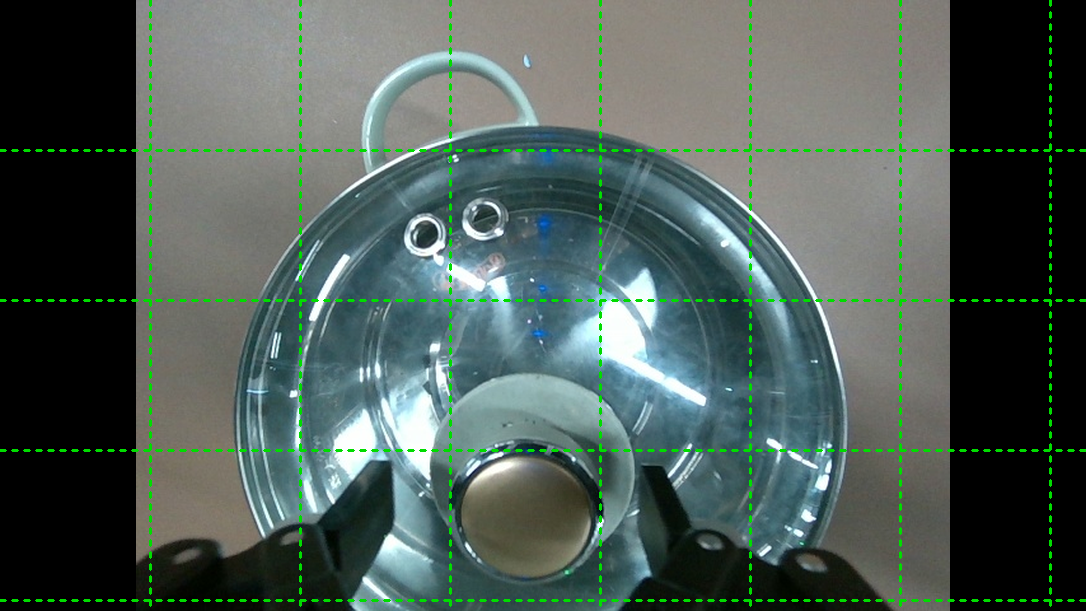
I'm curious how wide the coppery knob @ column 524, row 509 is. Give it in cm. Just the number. 3.7
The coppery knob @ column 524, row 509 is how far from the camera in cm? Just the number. 13.2
